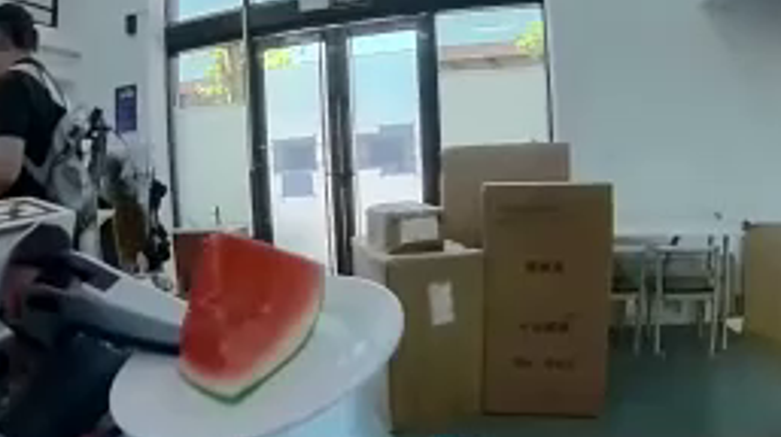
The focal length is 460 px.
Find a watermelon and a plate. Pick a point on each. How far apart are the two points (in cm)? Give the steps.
Watermelon: at (247, 311), depth ~ 20.4 cm
Plate: at (332, 344), depth ~ 21.2 cm
Difference in the image plane ~ 4.2 cm
Depth difference = 21.2 - 20.4 = 0.8 cm
Straight-line distance = sqrt(difference in the image plane**2 + depth difference**2) = sqrt(4.2**2 + 0.8**2) = 4.3 cm
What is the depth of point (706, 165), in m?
3.07
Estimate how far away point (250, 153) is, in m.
4.21
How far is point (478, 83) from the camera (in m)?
3.75
